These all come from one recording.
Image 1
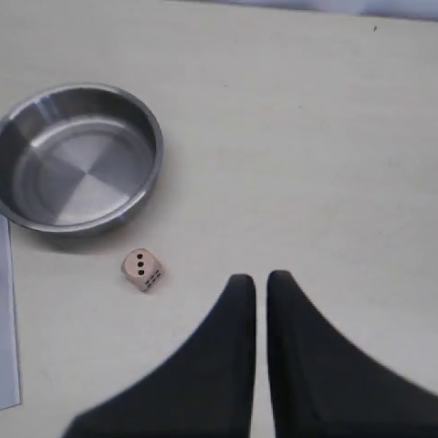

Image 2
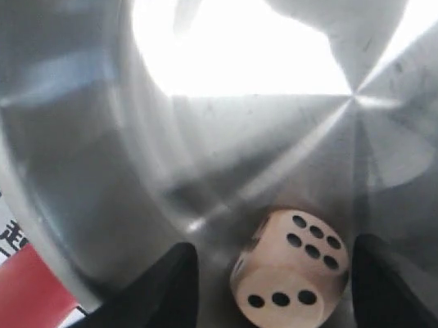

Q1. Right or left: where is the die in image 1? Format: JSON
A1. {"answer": "left"}

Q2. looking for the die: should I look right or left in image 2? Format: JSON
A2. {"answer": "right"}

